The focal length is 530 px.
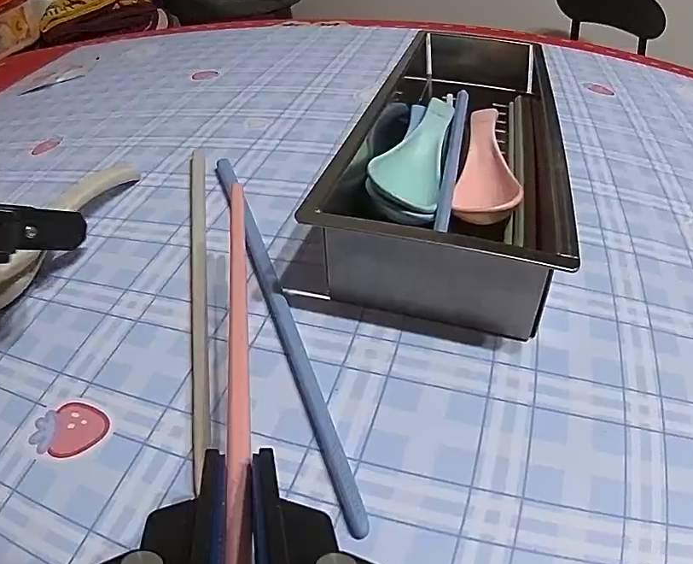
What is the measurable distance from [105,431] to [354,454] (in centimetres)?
8.4

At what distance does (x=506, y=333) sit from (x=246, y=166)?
18.1 centimetres

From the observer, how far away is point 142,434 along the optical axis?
0.521 feet

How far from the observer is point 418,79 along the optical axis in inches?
13.99

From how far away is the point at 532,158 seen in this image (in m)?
0.29

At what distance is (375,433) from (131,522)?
0.262 ft

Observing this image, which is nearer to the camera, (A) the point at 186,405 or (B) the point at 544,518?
(B) the point at 544,518

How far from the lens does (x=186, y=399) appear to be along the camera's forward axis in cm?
17.0

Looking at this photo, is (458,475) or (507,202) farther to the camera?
(507,202)

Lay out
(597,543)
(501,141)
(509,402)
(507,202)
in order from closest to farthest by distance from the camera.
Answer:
(597,543), (509,402), (507,202), (501,141)

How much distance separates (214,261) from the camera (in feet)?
0.75

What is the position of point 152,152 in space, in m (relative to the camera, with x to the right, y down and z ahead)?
(-0.125, -0.088, 0.324)

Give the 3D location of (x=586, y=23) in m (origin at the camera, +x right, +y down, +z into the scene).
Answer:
(0.610, -0.620, 1.068)

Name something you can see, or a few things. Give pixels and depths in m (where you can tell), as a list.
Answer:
- blue chopstick [297, 359]: 0.179 m
- metal tray [433, 282]: 0.183 m
- pink spoon [485, 179]: 0.248 m
- teal spoon [408, 162]: 0.246 m
- pink chopstick [238, 316]
- cream chopstick [197, 316]: 0.200 m

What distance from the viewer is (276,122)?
34.4 centimetres

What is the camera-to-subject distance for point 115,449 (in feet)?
0.50

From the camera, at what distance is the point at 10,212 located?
6.14 inches

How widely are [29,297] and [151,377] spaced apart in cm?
9.2
